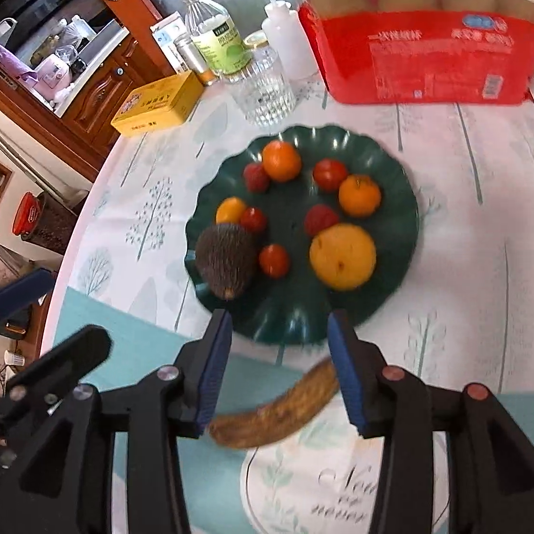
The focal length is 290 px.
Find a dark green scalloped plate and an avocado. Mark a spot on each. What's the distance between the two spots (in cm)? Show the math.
Dark green scalloped plate: at (302, 328), depth ≈ 24.3 cm
Avocado: at (226, 263), depth ≈ 25.3 cm
Gap in the image plane ≈ 8.6 cm
Depth gap = 25.3 - 24.3 = 1.0 cm
Total distance = √(gap in the image plane² + depth gap²) = √(8.6² + 1.0²) = 8.7 cm
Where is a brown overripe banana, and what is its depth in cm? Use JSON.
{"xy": [278, 410], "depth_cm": 20.9}
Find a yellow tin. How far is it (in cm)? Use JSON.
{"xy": [158, 103], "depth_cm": 43.8}
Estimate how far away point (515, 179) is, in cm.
23.7
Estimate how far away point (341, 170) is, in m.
0.283
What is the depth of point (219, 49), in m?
0.390
